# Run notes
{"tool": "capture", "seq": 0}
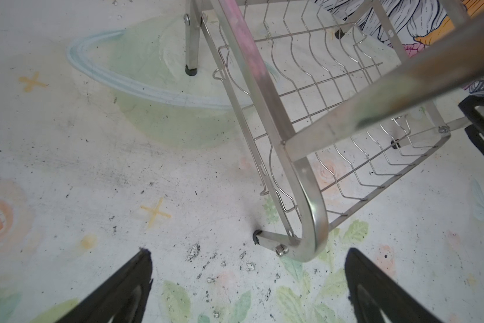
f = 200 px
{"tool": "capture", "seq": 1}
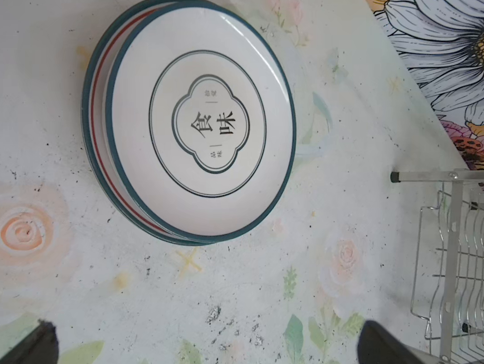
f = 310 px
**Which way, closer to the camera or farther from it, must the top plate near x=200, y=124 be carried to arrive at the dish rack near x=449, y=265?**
farther

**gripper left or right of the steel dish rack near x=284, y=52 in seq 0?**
left

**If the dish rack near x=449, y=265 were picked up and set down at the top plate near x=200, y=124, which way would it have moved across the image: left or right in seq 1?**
left

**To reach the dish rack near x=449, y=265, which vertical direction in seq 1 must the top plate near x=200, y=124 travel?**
down

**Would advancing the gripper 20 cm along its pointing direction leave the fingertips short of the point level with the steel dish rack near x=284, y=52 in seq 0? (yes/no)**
yes

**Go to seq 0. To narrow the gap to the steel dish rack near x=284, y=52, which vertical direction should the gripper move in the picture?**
up

